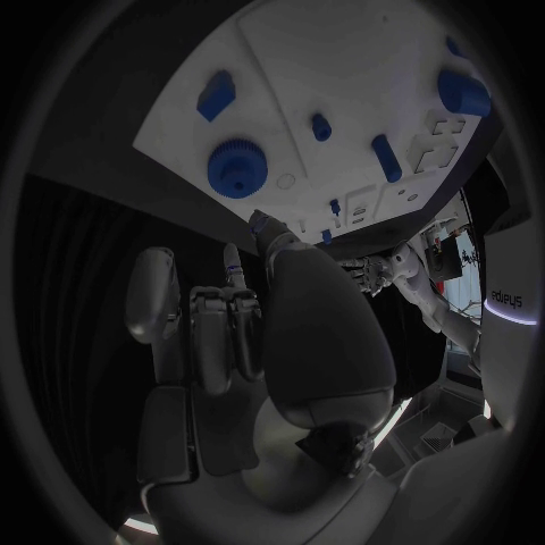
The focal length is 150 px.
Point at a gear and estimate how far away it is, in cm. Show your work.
Pixel: (236, 167)
Edge pixels: (237, 139), (237, 198)
Size in pixels = 198 − 139 = 59 px
Real size ≈ 5.1 cm
Depth = focal length × real size ÷ size in pixels = 150 × 5.1 ÷ 59 = 13.0 cm
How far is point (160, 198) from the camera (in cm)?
15.6
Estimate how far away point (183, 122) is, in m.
0.087
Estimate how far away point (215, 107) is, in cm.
6.7
